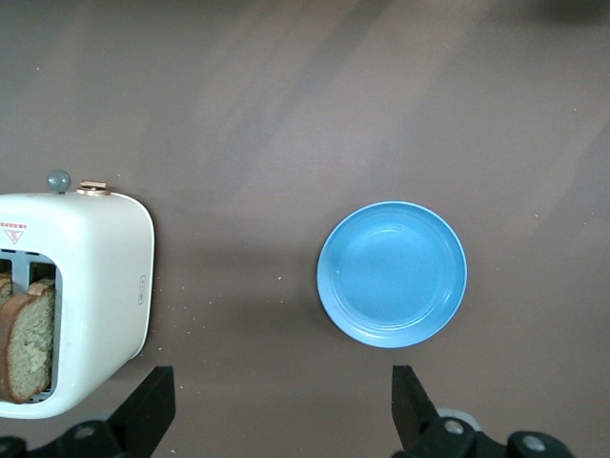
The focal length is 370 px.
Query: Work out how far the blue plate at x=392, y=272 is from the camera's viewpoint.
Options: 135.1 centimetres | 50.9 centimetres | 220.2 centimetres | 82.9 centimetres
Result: 50.9 centimetres
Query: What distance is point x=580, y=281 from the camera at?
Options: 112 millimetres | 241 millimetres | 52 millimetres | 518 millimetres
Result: 518 millimetres
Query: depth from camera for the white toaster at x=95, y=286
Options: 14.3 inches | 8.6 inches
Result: 14.3 inches
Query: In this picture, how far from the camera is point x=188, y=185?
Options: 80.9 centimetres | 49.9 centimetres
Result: 49.9 centimetres
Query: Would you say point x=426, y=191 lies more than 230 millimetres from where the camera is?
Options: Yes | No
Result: Yes
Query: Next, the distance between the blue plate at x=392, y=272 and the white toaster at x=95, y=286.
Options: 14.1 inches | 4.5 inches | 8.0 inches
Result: 14.1 inches
